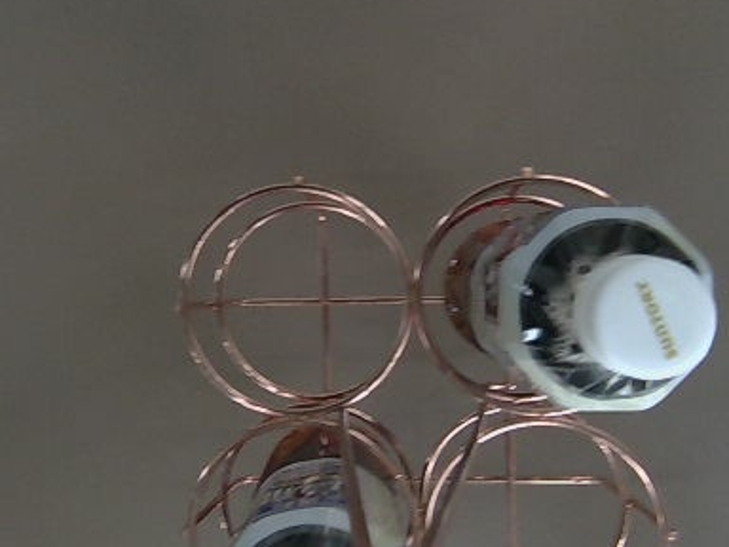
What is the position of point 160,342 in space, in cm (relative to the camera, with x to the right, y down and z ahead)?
(-12.2, 4.2, 52.3)

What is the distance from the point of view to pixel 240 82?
0.515 metres

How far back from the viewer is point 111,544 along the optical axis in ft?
1.759

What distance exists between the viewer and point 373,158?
1.707 ft

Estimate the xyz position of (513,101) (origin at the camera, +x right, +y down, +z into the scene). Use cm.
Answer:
(8.5, -9.8, 51.7)

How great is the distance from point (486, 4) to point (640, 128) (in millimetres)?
113

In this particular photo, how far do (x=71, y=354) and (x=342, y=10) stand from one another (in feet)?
0.849

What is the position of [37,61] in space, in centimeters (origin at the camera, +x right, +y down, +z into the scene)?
(-19.1, -12.4, 51.3)

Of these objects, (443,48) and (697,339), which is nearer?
(697,339)

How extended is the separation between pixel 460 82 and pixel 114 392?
0.275 meters

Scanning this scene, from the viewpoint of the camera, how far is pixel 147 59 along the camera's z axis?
0.514 m

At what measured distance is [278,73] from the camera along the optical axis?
514mm

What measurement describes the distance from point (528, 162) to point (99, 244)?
10.09 inches

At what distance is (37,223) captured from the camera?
1.710 feet

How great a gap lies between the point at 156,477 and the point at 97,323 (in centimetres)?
10.1

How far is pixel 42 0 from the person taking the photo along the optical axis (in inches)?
20.08

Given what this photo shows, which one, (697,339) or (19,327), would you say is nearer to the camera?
(697,339)

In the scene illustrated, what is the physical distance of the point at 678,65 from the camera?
20.36 inches

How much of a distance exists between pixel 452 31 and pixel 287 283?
0.173 metres

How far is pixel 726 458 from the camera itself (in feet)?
1.787

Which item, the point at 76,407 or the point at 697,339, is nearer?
the point at 697,339
